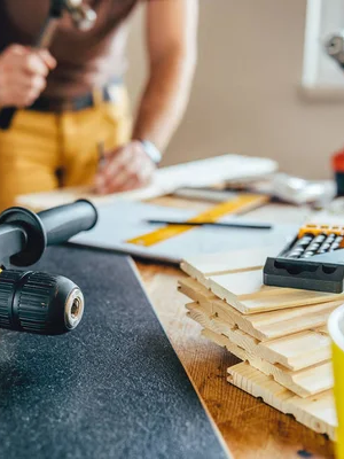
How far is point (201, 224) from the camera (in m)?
0.80
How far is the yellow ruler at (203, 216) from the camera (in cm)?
85.3
